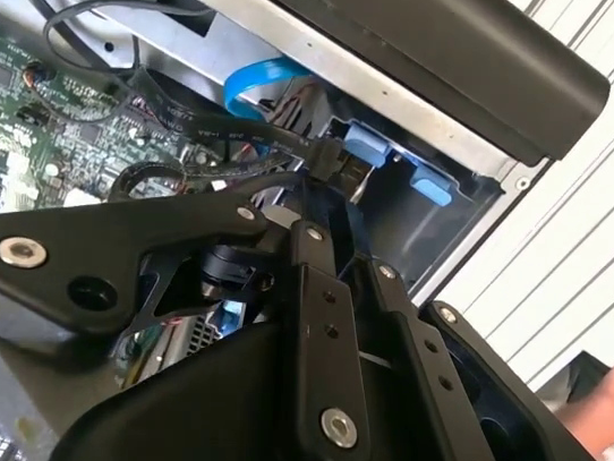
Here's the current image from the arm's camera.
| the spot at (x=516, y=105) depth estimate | 5.8 in. |
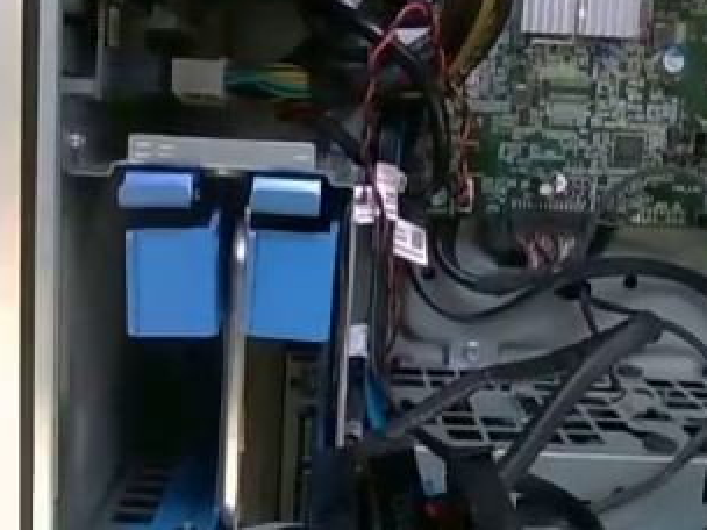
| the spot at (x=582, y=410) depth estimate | 13.1 in. |
